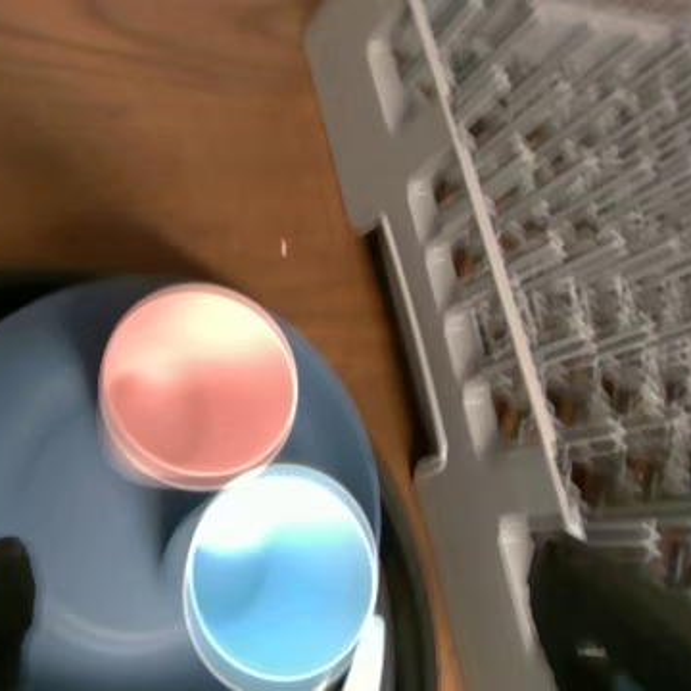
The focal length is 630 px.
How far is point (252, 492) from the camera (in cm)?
23.6
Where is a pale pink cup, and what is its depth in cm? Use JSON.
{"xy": [196, 365], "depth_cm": 25.4}
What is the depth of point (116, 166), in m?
0.349
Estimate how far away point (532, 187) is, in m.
0.452
